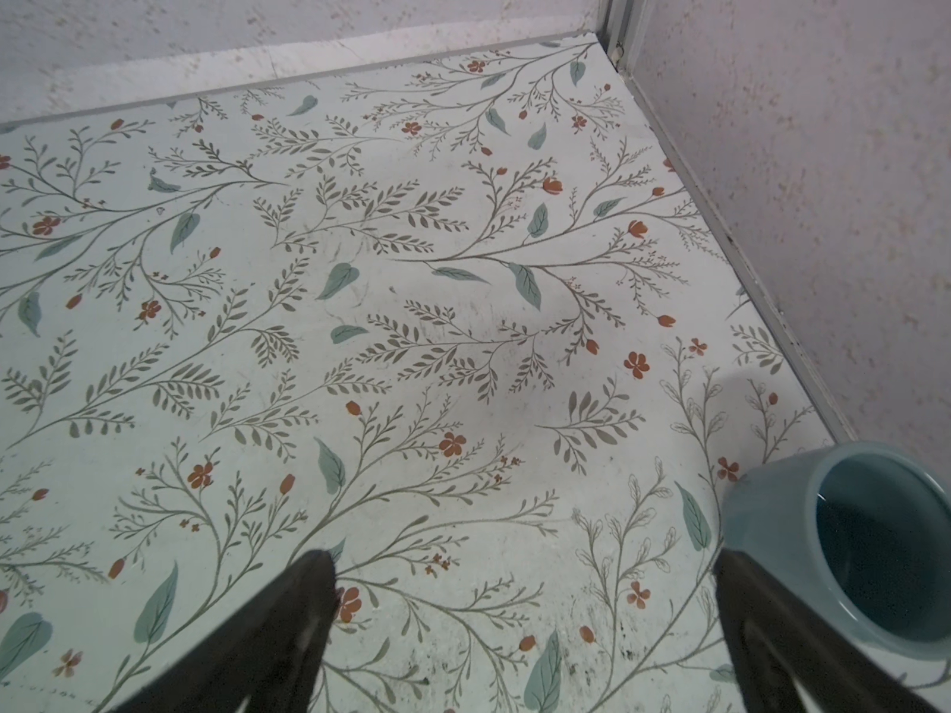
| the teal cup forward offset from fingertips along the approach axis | 4 inches |
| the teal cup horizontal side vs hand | right |
